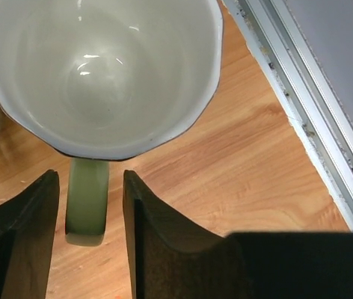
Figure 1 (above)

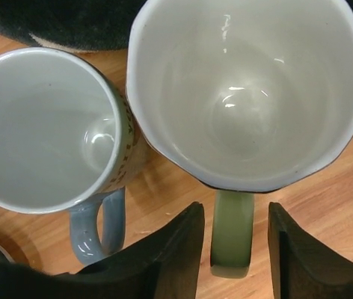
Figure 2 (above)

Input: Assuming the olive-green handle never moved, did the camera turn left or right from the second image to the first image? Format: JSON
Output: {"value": "right"}
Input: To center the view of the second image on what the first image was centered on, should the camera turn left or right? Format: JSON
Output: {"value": "right"}
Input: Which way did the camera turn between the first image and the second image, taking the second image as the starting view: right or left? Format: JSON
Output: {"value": "right"}
